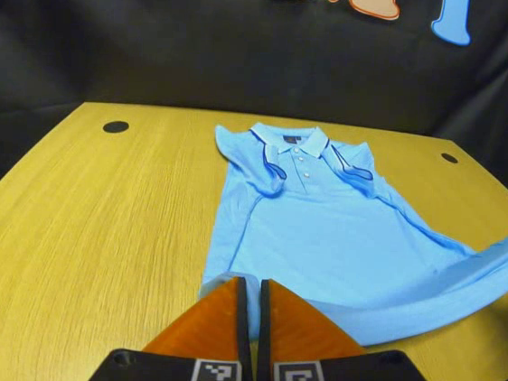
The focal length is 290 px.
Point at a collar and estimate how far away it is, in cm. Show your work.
Location: (313, 144)
Opposite edges: (254, 134), (327, 143)
Size in pixels = sqrt((327 - 254)^2 + (143 - 134)^2) = 74 px
Actual size: about 14.5 cm
Distance = focal length * actual size / size in pixels = 290 * 14.5 / 74 = 56.8 cm
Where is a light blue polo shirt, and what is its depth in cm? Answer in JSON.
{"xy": [320, 231], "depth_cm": 35.1}
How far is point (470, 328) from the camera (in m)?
0.213
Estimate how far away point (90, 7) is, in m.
0.432
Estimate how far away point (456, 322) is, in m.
0.222
